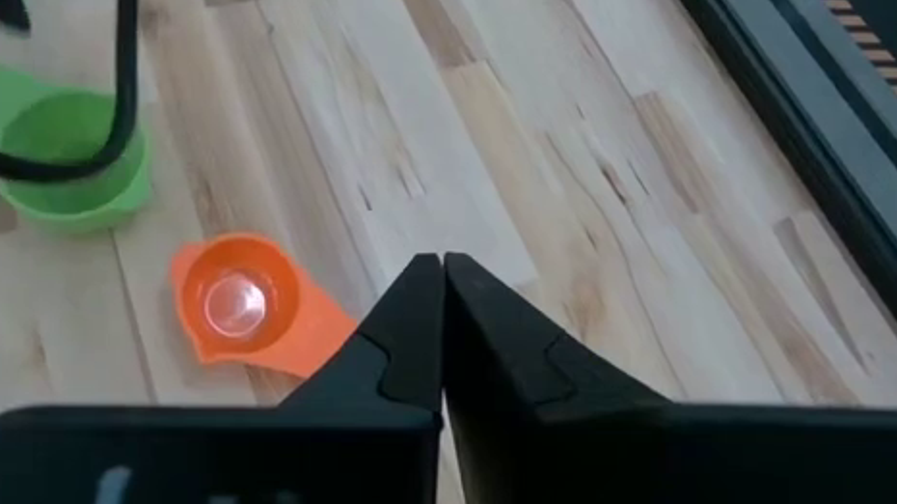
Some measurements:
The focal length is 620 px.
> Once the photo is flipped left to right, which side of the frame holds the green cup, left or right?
Right.
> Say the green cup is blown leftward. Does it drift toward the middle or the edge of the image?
The edge.
